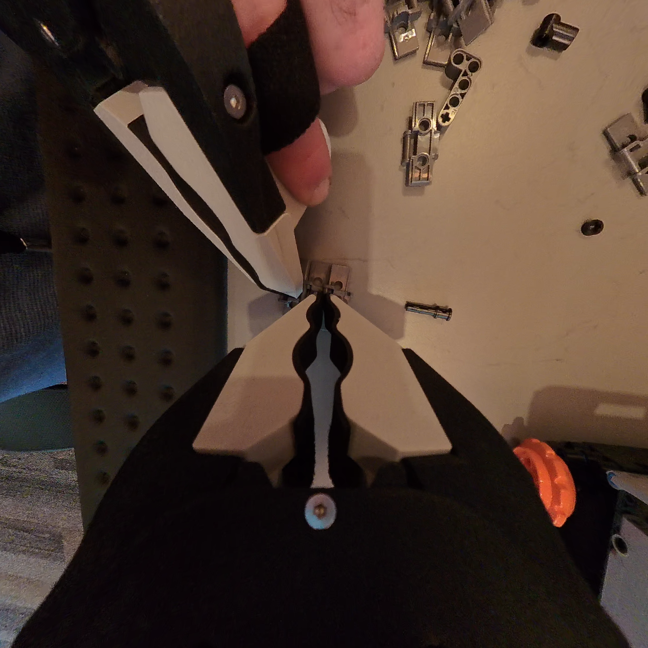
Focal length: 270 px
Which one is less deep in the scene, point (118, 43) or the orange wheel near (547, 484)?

point (118, 43)

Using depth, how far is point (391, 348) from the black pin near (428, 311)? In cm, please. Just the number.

6.7

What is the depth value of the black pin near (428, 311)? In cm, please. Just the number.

15.1

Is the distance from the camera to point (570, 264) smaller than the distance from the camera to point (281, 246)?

No.

